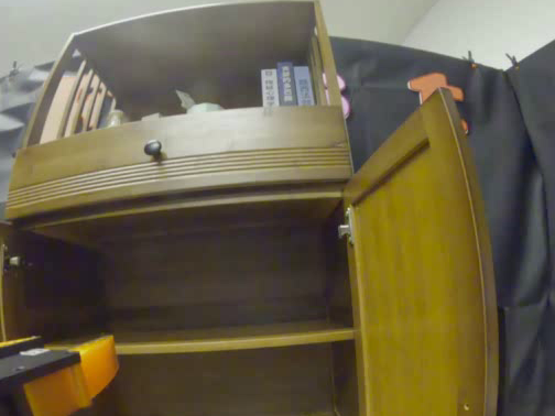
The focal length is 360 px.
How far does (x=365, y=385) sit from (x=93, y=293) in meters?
0.637

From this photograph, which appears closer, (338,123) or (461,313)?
(461,313)

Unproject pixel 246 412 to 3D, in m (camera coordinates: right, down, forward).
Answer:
(-0.088, 0.550, 0.715)

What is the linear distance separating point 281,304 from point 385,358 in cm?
45.2

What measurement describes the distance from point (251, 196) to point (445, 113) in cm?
31.0

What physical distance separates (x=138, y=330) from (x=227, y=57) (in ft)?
2.685

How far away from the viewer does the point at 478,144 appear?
0.985m

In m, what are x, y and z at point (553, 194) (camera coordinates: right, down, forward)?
(0.833, -0.106, 0.852)

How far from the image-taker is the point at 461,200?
21.1cm

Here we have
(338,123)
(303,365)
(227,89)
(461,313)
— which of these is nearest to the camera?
(461,313)

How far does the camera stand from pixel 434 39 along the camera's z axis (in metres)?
1.927

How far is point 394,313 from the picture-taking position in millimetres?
323

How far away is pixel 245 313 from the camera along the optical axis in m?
0.768

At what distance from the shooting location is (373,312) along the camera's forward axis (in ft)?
1.276

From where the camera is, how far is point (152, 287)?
780mm

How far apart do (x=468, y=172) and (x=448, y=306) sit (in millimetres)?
108

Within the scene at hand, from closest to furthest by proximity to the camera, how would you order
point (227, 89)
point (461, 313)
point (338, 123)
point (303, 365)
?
point (461, 313)
point (338, 123)
point (303, 365)
point (227, 89)

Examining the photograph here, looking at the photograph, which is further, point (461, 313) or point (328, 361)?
point (328, 361)

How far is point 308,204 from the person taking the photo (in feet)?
1.756

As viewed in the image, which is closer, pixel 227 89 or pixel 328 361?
pixel 328 361

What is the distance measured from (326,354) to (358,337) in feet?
1.290

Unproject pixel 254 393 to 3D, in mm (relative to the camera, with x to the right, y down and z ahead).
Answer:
(-63, 495, 731)

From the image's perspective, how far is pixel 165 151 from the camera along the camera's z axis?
505 mm
